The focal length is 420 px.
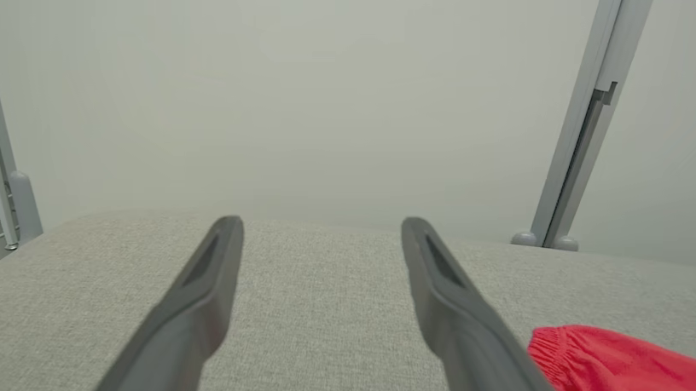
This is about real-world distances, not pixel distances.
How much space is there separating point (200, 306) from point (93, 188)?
88.6cm

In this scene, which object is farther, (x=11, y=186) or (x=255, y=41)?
(x=11, y=186)

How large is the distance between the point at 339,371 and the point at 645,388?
169 millimetres

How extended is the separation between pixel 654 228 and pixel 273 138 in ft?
2.207

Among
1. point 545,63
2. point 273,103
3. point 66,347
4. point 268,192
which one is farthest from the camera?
point 268,192

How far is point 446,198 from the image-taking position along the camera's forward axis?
0.734m

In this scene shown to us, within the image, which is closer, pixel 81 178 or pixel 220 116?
pixel 220 116

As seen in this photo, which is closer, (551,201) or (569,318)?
(569,318)

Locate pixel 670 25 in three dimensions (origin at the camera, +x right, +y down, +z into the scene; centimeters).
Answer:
(45.6, -24.1, 59.0)

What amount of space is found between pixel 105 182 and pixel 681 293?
897mm

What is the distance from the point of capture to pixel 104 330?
11.05 inches

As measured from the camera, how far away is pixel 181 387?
65 mm

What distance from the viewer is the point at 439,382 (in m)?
0.256

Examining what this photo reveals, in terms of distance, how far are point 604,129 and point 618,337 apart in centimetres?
50.3

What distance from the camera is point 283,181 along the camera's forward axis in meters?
0.759

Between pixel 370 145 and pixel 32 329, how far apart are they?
0.536 m

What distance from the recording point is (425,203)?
74.3cm

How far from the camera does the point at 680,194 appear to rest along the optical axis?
2.258 ft

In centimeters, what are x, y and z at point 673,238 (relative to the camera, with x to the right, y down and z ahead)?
(55.9, 7.3, 72.1)

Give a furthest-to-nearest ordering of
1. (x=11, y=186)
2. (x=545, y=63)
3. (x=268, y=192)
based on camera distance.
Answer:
(x=11, y=186), (x=268, y=192), (x=545, y=63)

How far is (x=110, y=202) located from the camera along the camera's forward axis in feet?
2.693

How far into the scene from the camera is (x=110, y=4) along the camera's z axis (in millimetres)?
665

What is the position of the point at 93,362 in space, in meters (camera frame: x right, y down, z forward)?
(-0.160, 0.105, 0.254)
